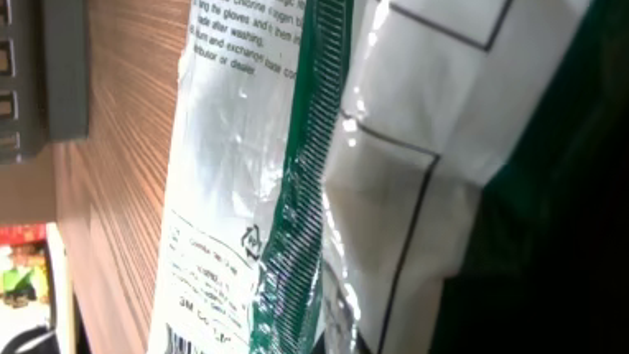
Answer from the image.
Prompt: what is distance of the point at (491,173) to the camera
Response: 5.3 centimetres

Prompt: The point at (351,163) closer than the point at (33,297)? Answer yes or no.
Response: yes

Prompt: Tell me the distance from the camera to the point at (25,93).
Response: 40.1 centimetres

